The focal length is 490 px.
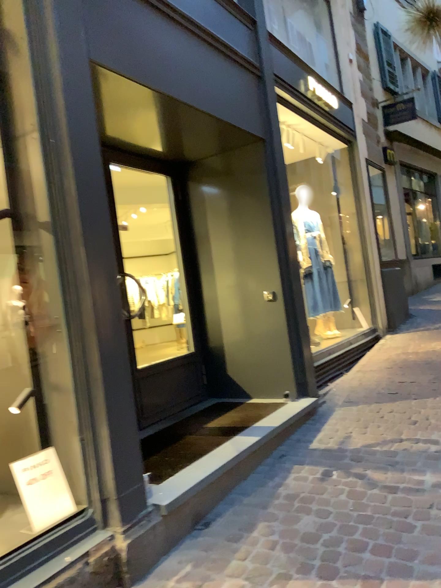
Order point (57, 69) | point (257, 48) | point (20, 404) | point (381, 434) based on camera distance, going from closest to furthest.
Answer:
point (57, 69) < point (20, 404) < point (381, 434) < point (257, 48)

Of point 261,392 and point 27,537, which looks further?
point 261,392

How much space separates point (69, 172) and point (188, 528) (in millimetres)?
1858

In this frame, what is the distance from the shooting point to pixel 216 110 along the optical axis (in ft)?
11.7

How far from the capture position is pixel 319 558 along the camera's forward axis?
2119mm

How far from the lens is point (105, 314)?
2289 mm

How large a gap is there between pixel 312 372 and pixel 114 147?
2.71 m

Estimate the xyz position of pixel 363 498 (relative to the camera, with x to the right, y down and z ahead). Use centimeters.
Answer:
(74, 109, 253)

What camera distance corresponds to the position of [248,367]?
4.36 metres

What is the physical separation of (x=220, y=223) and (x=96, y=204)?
2231 mm

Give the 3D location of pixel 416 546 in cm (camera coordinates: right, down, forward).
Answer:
(84, 111, 208)

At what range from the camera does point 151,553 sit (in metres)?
2.24

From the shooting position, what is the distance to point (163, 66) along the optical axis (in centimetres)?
302

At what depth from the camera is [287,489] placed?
2742 millimetres

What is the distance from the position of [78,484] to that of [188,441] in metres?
1.12

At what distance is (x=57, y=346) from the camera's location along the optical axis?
2.29 metres

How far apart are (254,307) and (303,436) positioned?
4.05 feet

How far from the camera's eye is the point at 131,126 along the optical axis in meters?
3.34

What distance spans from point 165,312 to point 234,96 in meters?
2.07

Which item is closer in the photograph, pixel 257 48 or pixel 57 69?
pixel 57 69

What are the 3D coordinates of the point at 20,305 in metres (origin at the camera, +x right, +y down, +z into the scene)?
(-1.01, 0.09, 2.48)

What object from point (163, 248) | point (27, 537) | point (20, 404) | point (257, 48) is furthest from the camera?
point (163, 248)

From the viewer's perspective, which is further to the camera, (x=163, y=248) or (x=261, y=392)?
(x=163, y=248)
